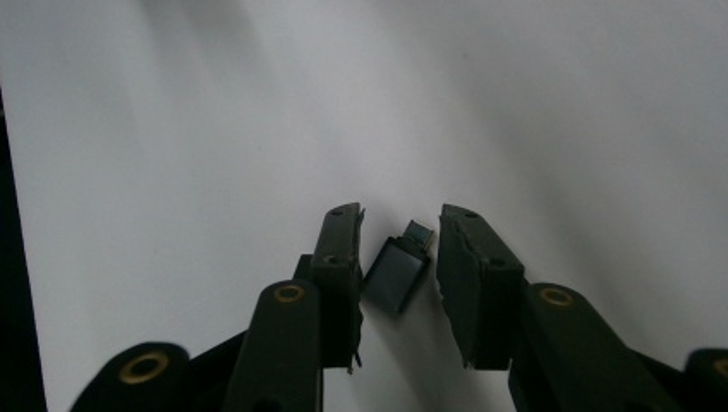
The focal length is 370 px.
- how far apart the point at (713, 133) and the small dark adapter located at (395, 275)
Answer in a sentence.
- I'd say 4.3 inches.
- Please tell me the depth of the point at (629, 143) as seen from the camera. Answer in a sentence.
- It's roughly 4.7 inches from the lens.
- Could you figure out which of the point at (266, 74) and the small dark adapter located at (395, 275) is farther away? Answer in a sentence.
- The point at (266, 74) lies farther out.
